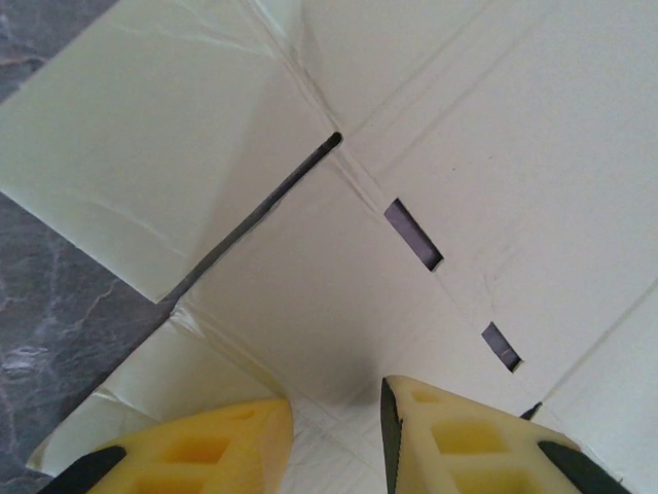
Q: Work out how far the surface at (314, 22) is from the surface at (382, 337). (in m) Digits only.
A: 0.067
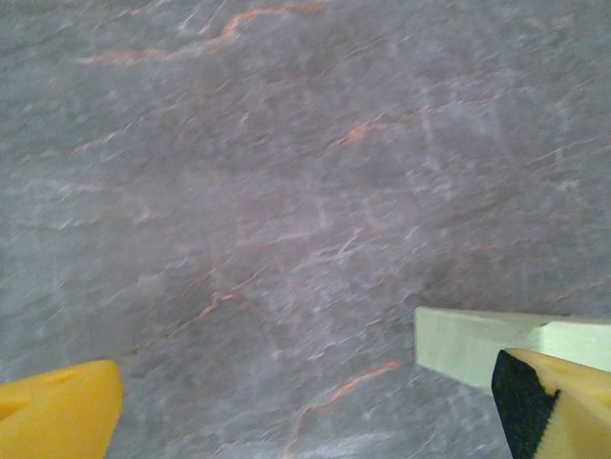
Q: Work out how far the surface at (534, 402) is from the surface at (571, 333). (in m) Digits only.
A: 0.137
